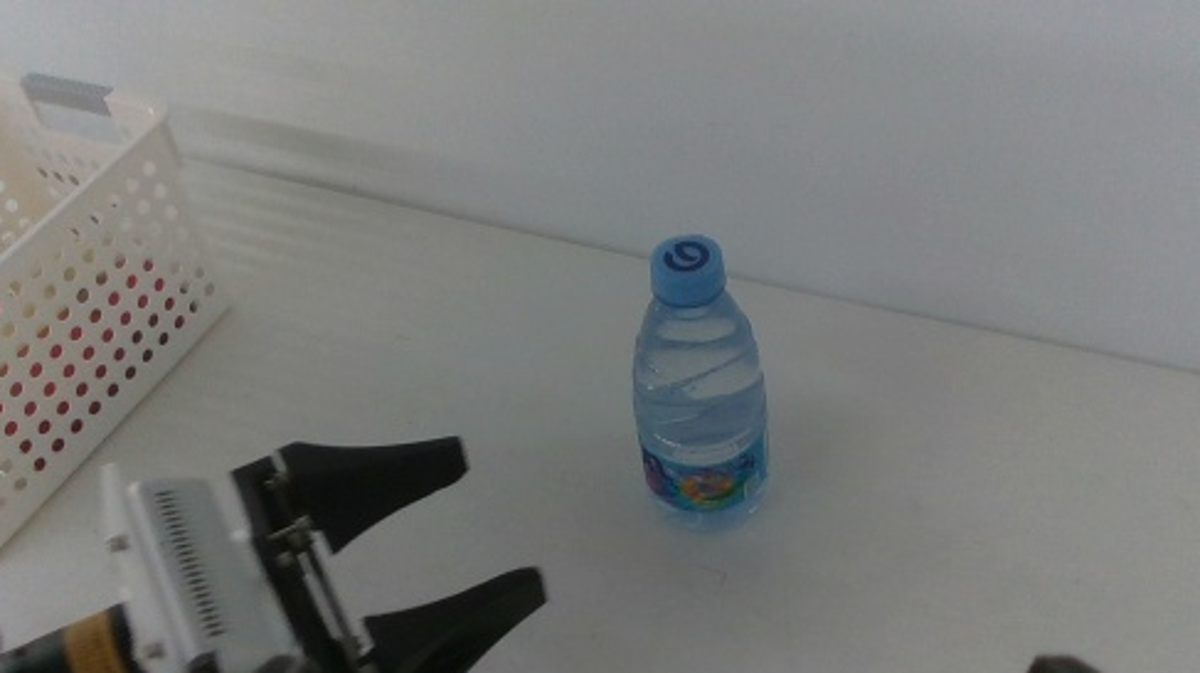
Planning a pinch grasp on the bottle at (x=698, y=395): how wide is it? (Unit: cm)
5.9 centimeters
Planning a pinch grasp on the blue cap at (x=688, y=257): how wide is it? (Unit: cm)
3.0 centimeters
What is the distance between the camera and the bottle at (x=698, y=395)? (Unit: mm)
507 millimeters
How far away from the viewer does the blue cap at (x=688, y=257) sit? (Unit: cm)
46.7 centimeters
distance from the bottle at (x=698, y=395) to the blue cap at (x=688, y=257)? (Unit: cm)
6.9 centimeters
